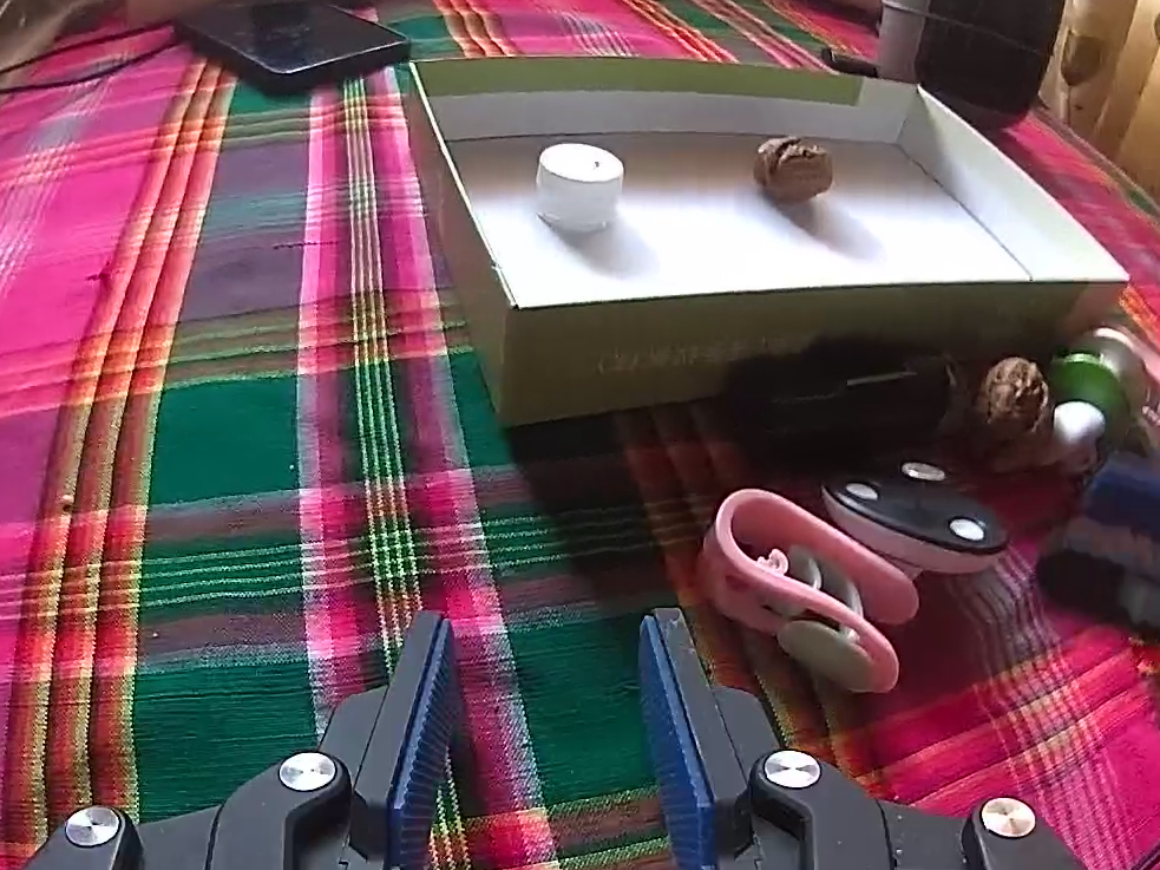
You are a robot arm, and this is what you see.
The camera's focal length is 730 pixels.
1. Checking: how far is the walnut near column 1013, row 403 from my camera right now? Roughly is fine. Don't use digits.
Sixteen centimetres.
2. open gripper how much for the white cup near column 578, row 187? Roughly is fine. Don't use digits.
Three centimetres.
3. Which of the black-and-white disc near column 912, row 515 or the shallow box near column 782, row 344 is the shorter distance from the camera?
The black-and-white disc.
4. Hey, which is nearer the camera, the plaid tablecloth near column 133, row 414 or the pink clip near column 794, row 580?
The pink clip.
